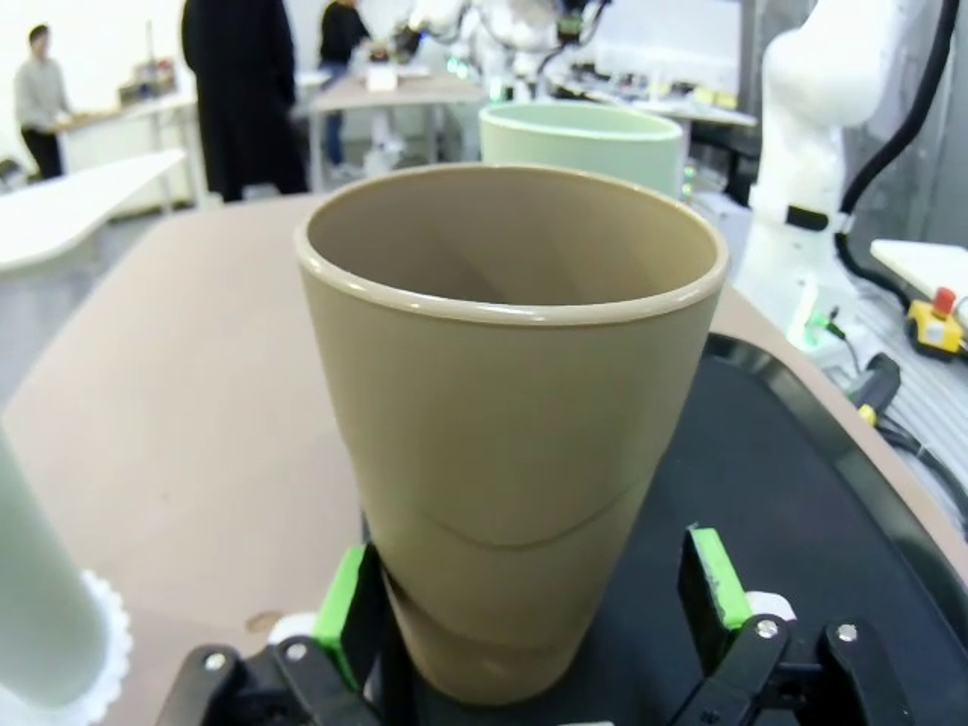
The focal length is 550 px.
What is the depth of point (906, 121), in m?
0.434
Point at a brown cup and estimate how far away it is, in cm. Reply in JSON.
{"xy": [507, 425], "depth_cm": 8.1}
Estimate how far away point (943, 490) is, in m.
0.421
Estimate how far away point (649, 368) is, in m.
0.081
